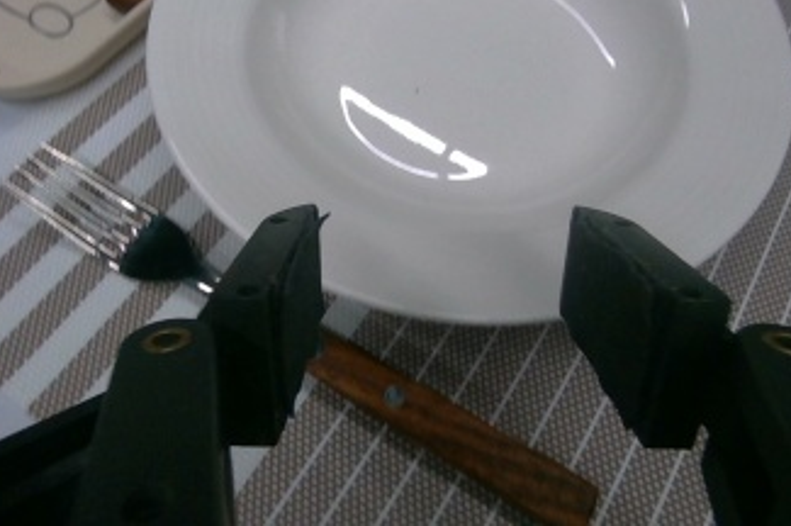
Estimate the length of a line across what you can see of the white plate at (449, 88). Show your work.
Physical size ≈ 19.0 cm
Opposite edges: (164, 132), (789, 132)
Apparent size = 789 - 164 = 625 px
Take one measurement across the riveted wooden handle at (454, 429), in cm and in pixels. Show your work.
Physical size ≈ 1.5 cm
Opposite edges: (439, 456), (466, 410)
Apparent size = sqrt((466 - 439)^2 + (456 - 410)^2) = 53 px
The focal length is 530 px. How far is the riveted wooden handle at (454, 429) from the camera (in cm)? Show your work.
Distance = focal length * physical size / apparent size = 530 * 1.5 / 53 = 15.0 cm
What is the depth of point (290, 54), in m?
0.195
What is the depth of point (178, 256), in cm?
17.5
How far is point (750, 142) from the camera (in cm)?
16.2
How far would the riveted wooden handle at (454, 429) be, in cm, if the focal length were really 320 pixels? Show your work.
Distance = focal length * physical size / apparent size = 320 * 1.5 / 53 = 9.1 cm
